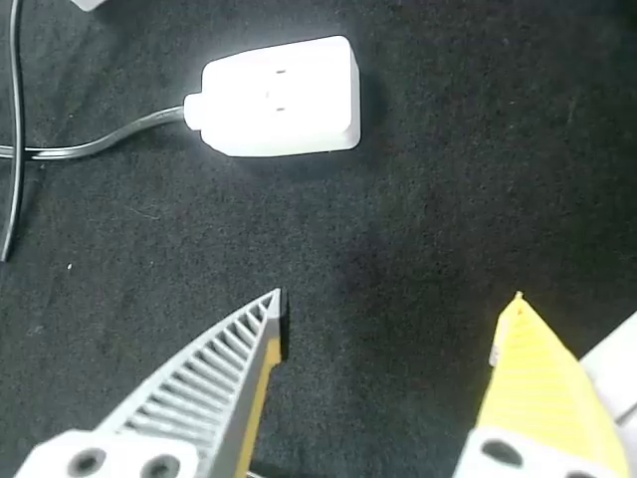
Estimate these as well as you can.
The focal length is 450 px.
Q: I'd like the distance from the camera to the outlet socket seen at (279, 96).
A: about 11.9 cm
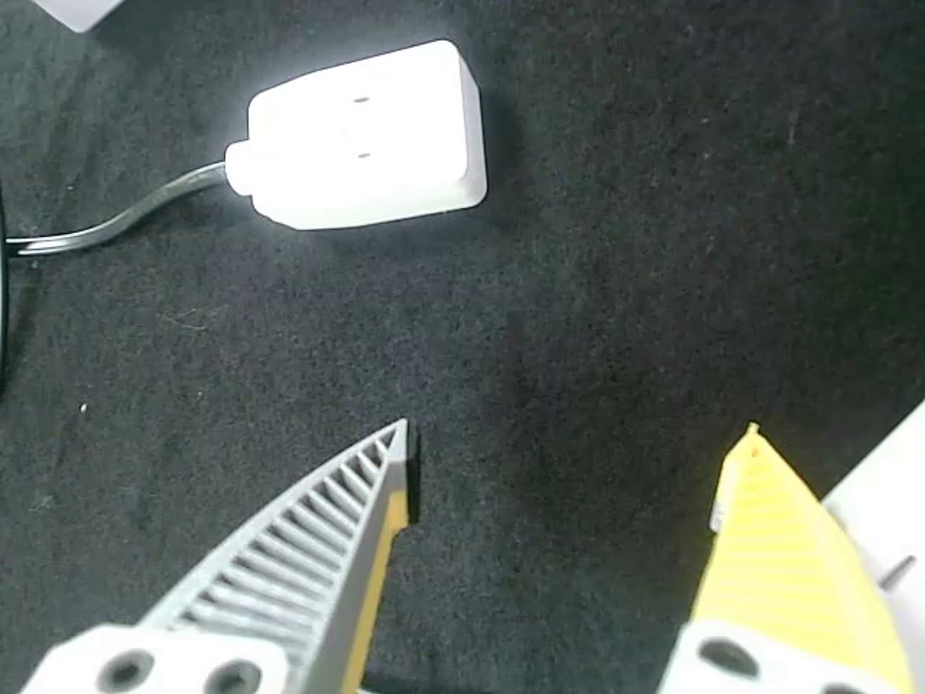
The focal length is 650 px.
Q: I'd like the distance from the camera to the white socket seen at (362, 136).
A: about 11.6 cm
